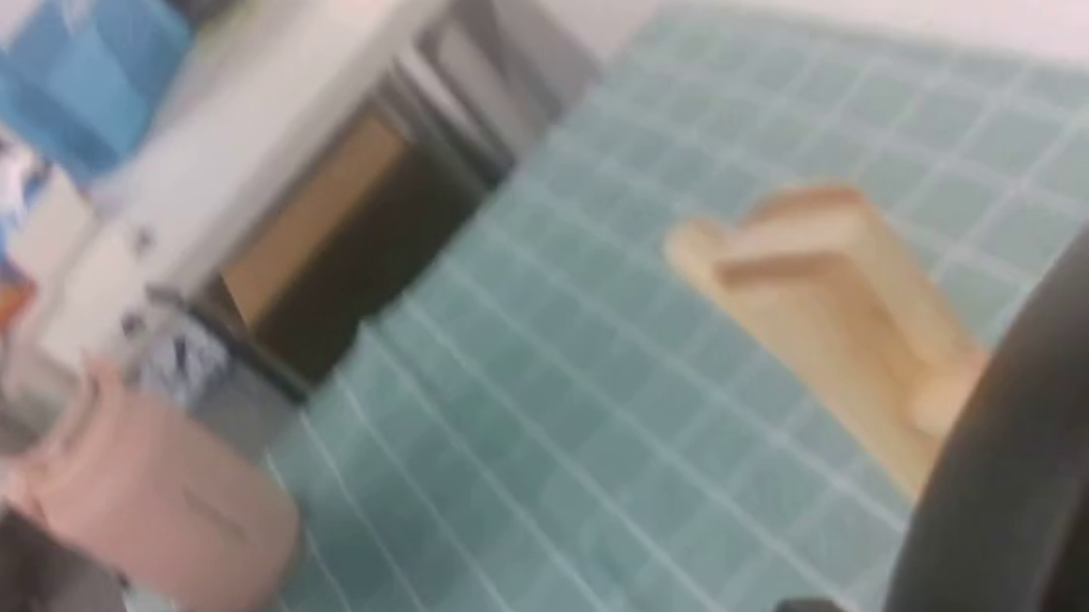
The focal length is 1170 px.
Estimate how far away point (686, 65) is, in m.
0.868
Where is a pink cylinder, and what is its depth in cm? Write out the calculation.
Position in the image: (156, 499)
Opposite edges: (53, 429), (279, 582)
Size in pixels = sqrt((279 - 53)^2 + (582 - 429)^2) = 273 px
Actual size: about 18.2 cm
Distance from the camera = focal length * actual size / size in pixels = 1170 * 18.2 / 273 = 78.0 cm
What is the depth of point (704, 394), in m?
0.651
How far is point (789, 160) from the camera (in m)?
0.723
